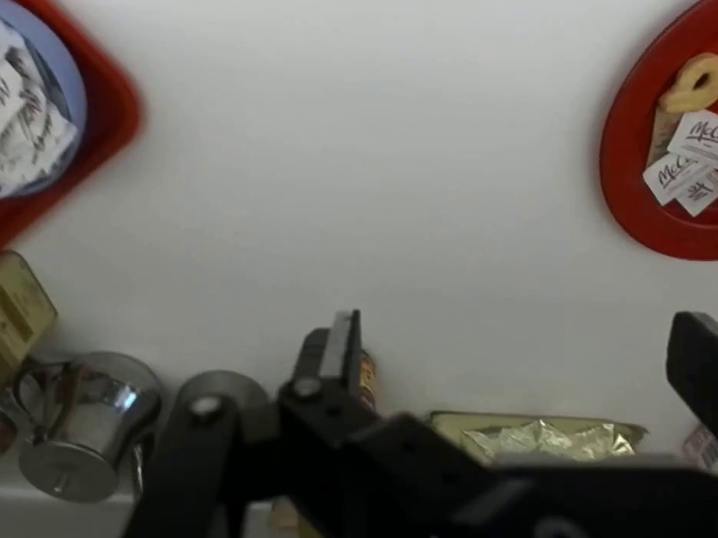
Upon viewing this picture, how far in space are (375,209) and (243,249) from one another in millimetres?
140

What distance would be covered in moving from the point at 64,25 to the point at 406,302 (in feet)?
1.251

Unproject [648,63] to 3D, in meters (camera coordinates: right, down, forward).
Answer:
(0.230, -0.164, 0.430)

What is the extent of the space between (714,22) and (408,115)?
248 millimetres

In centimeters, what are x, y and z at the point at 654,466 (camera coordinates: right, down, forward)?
(5.1, 3.4, 9.4)

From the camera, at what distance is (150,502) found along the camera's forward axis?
89 mm

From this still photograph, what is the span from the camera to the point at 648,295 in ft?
1.865

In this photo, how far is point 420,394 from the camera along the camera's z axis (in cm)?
67.4

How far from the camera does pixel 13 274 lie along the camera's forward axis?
588 millimetres

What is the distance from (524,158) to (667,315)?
255 millimetres

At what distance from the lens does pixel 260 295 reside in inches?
23.72

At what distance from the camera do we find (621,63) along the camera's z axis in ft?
1.454

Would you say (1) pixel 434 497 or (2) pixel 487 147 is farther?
(2) pixel 487 147

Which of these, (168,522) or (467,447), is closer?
(168,522)

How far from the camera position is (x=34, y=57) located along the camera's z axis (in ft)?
1.351

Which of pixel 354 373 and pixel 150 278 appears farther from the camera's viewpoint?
pixel 150 278

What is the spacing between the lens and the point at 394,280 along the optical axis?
0.581 metres

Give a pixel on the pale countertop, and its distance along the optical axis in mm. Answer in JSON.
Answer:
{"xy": [390, 164], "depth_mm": 508}
